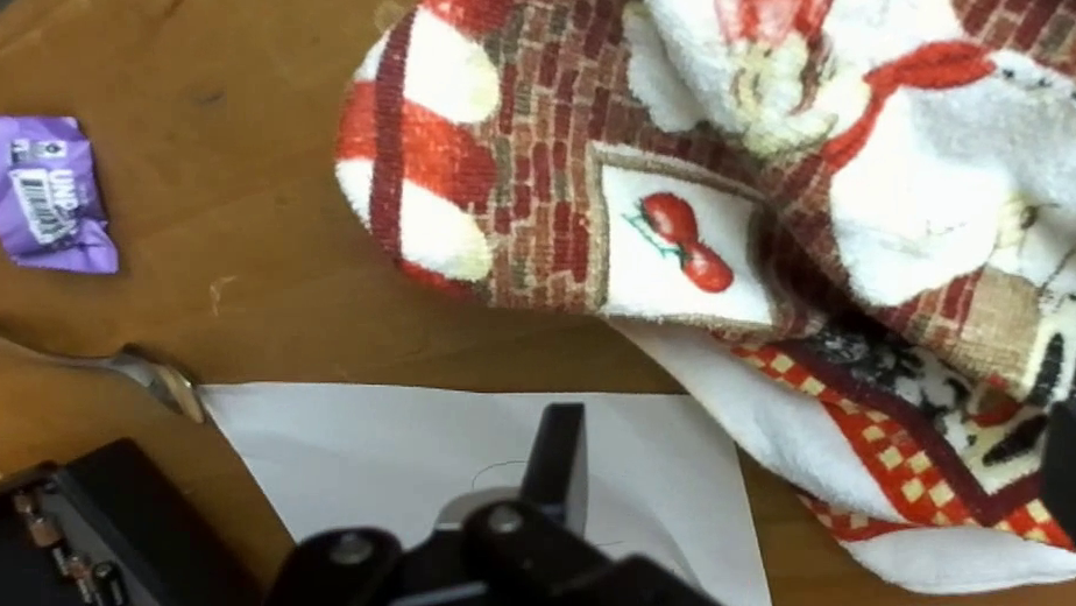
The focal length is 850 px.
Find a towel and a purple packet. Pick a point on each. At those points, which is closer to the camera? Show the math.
Towel: pixel (942, 155), depth ≈ 20.9 cm
Purple packet: pixel (32, 169), depth ≈ 35.2 cm
Comparison: 20.9 < 35.2
Closer: towel
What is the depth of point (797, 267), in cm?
25.0
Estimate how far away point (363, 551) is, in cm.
10.5
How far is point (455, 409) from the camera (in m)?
0.379
